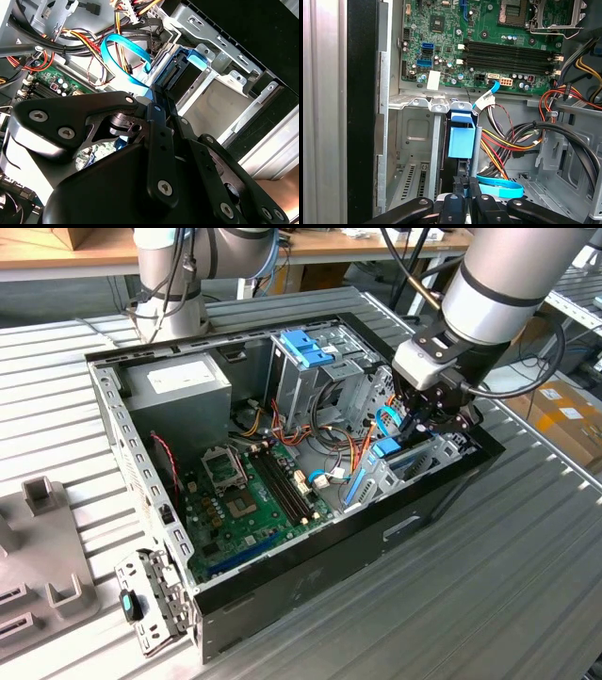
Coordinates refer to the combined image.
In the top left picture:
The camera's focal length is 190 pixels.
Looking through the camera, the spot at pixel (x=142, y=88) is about 16 cm away.
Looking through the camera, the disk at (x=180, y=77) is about 16 cm away.
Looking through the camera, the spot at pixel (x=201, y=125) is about 25 cm away.
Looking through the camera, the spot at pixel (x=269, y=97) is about 15 cm away.
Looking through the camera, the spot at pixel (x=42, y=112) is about 7 cm away.
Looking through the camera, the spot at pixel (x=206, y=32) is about 13 cm away.
